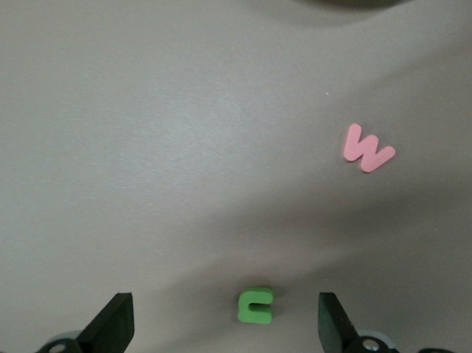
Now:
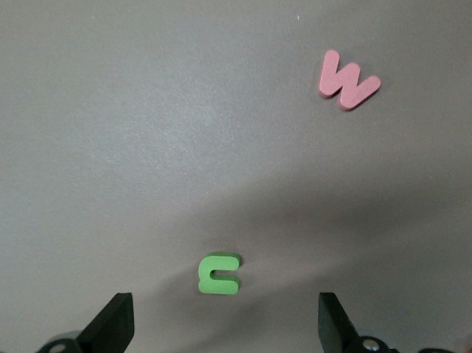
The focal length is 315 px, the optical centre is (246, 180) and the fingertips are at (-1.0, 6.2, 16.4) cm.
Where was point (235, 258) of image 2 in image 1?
[270, 293]
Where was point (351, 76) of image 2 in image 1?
[371, 146]
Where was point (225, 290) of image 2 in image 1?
[260, 320]
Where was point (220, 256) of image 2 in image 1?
[257, 292]
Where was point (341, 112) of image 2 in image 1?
[361, 173]
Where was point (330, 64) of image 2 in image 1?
[353, 135]
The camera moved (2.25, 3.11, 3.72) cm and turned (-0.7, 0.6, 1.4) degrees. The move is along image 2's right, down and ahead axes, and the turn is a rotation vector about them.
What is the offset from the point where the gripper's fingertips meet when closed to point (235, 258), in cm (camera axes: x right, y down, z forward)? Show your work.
In image 1: (270, 293)
Lens distortion: small
With the camera's turn undone = (270, 293) rotated by (0.7, -0.6, -1.4) degrees = (269, 288)
Shift in x = 269 - 235 = 34 px
Pixels from centre = 269 - 246 = 23 px
Depth = (focal length × move right - pixels from centre × move ahead) / shift = (315 × 2.25 - 23 × 3.72) / 34 = (708.75 - 85.56) / 34 = 623.19 / 34 = 18.3 cm
Right of the camera = (x - centre x) × depth / focal length = (235 - 246) × 18.3 / 315 = -0.6 cm
Down from the camera = (y - centre y) × depth / focal length = (258 - 180) × 18.3 / 315 = 4.5 cm
From the fingertips = (right, down, depth) - fingertips = (-0.6, 4.5, 18.3) - (-1.0, 6.2, 16.4) = (0.4, -1.7, 1.9) cm
Between the fingers? no
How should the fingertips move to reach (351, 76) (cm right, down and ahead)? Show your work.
In image 1: (371, 146)
Lens distortion: small
With the camera's turn undone = (371, 146) rotated by (0.7, -0.6, -1.4) degrees = (366, 139)
Shift in y = 139 - 76 = 63 px
Pixels from centre = 139 - 180 = -41 px
Depth = (focal length × move down - pixels from centre × move ahead) / shift = (315 × 3.11 - (-41) × 3.72) / 63 = (979.65 - (-152.52)) / 63 = 1132.17 / 63 = 18.0 cm
Right of the camera = (x - centre x) × depth / focal length = (351 - 246) × 18.0 / 315 = 6.0 cm
Down from the camera = (y - centre y) × depth / focal length = (76 - 180) × 18.0 / 315 = -5.9 cm
From the fingertips = (right, down, depth) - fingertips = (6.0, -5.9, 18.0) - (-1.0, 6.2, 16.4) = (7.0, -12.1, 1.6) cm
Between the fingers? no
